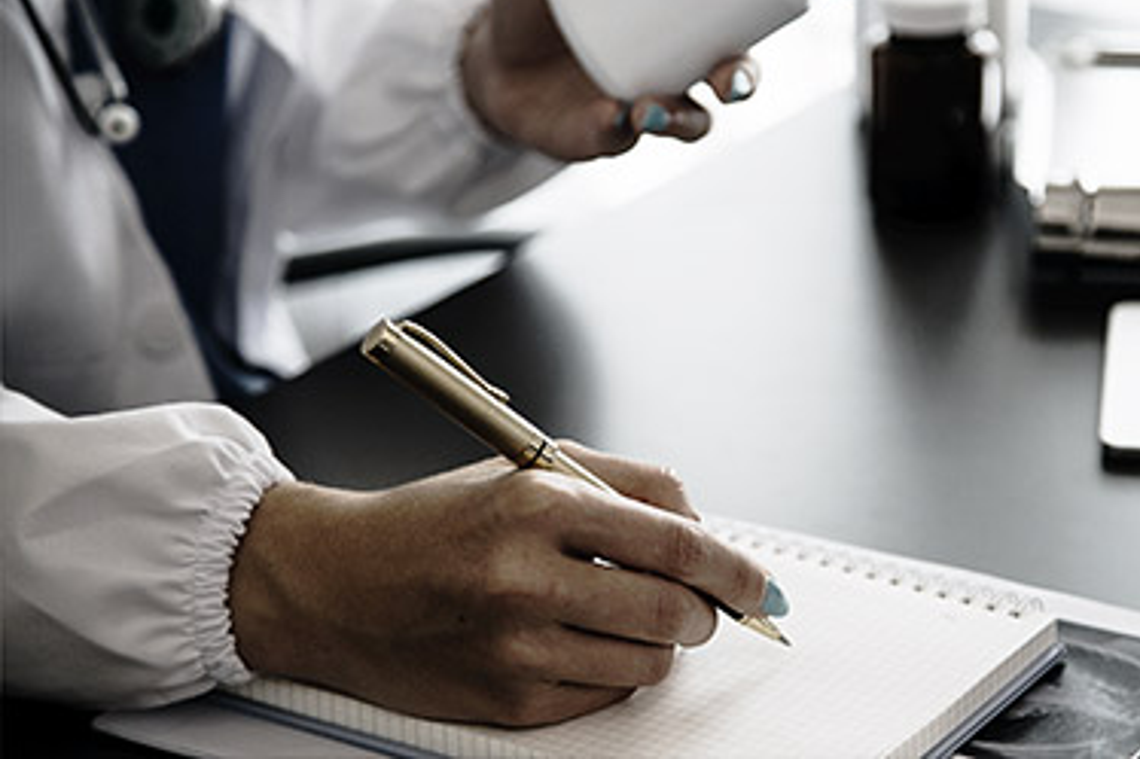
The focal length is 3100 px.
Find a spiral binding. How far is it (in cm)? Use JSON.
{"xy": [879, 568], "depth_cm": 96.9}
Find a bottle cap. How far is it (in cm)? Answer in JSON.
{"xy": [934, 4], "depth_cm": 124.9}
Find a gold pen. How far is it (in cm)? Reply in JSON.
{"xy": [492, 416], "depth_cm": 90.6}
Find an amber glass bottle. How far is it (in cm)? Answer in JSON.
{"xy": [934, 105], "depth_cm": 127.1}
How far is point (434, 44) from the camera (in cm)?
138.3
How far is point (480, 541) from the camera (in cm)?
89.2
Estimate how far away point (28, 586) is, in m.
0.944
